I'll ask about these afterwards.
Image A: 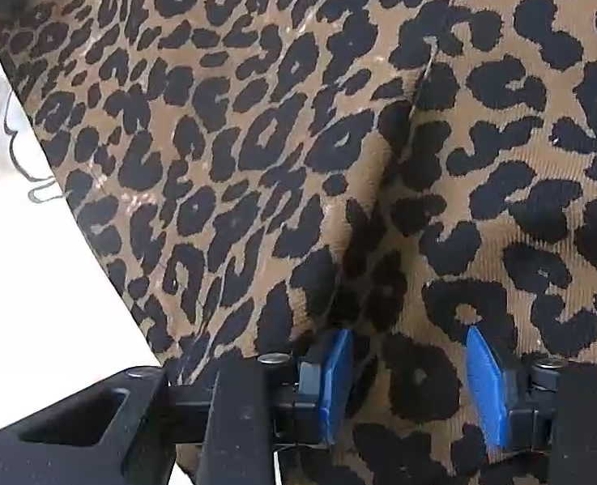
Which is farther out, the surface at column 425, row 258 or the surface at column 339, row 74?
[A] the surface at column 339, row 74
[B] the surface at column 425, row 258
A
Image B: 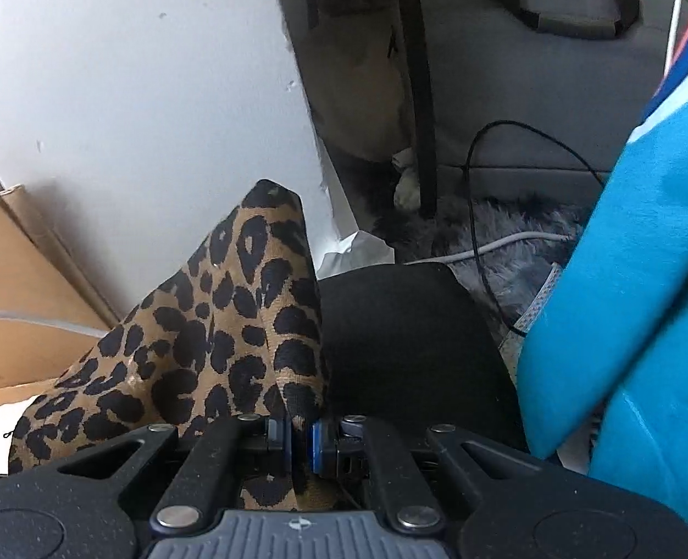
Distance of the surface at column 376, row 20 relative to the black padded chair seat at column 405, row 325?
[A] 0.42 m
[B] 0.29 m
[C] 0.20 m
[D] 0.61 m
A
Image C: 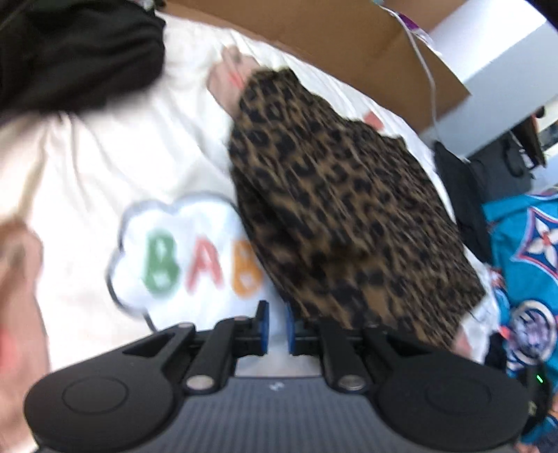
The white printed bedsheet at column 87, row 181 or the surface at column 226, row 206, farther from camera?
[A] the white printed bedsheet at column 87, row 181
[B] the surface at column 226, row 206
B
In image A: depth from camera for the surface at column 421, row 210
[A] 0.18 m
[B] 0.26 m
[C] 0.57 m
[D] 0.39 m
A
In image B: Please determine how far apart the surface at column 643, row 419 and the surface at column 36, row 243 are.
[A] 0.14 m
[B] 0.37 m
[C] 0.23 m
B
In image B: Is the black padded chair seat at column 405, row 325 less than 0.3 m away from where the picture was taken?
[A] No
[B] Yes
B
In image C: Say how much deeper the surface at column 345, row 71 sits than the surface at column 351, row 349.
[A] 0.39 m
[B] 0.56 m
A
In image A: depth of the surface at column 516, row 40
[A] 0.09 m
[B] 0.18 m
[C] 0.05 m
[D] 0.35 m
B
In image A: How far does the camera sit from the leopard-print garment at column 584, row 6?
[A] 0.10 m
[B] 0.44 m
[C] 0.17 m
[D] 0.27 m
C
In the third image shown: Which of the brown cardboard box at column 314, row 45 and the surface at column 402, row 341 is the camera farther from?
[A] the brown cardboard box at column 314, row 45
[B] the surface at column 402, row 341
A
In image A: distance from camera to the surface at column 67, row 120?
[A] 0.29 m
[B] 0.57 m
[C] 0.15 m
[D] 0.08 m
A
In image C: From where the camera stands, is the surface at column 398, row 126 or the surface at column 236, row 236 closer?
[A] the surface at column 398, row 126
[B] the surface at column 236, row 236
B
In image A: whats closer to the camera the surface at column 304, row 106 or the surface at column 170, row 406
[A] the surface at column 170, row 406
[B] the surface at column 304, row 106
A
